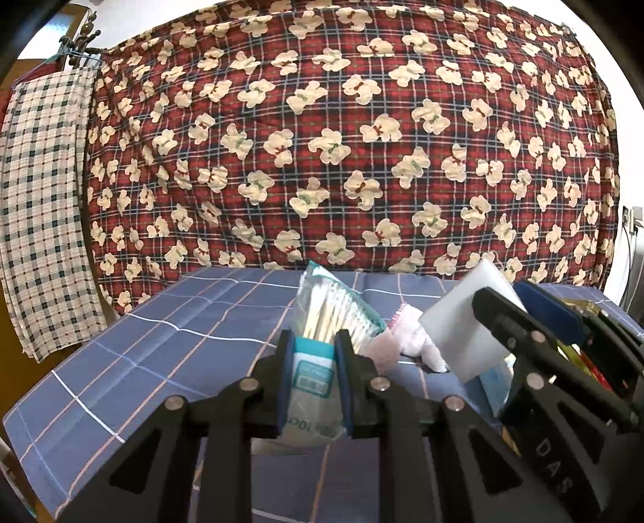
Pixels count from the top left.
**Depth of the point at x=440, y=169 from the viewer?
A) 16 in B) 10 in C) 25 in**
A

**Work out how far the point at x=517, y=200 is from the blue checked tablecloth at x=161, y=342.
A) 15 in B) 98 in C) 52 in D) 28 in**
D

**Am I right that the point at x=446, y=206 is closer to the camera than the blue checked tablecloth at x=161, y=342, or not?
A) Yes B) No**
B

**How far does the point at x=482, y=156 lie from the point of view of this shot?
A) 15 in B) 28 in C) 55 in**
A

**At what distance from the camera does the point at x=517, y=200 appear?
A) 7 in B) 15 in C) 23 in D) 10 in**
B

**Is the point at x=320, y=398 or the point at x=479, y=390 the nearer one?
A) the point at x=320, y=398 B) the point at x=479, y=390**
A

